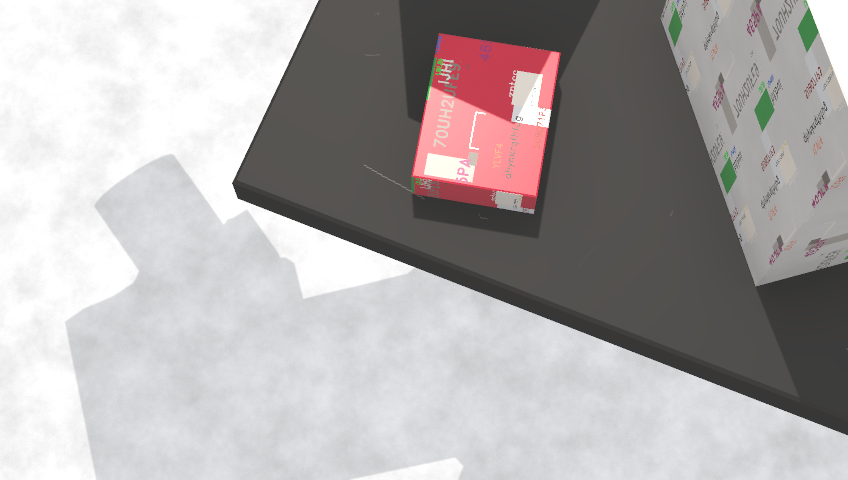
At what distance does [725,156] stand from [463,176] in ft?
0.443

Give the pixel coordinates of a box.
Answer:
(485,123)

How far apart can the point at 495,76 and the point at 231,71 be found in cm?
107.7

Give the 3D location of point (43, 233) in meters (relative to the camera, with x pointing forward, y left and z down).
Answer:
(1.759, 0.446, -0.008)

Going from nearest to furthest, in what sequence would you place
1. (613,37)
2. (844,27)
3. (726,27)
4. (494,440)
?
(844,27) < (726,27) < (613,37) < (494,440)

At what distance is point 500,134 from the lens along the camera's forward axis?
776 mm

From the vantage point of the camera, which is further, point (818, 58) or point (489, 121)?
point (489, 121)

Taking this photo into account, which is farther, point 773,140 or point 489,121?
point 489,121

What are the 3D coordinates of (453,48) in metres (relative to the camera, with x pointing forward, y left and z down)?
(0.791, -0.016, -0.101)

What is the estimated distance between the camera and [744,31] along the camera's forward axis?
69.1 cm

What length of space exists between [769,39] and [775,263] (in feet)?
0.426

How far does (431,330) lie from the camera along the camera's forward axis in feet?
5.649

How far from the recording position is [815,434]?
5.523ft

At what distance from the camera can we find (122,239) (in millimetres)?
1757

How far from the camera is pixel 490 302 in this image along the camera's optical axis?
1732 mm

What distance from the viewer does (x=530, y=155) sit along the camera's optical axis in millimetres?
772

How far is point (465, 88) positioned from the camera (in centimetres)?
78.4

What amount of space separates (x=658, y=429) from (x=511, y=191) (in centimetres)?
97.4
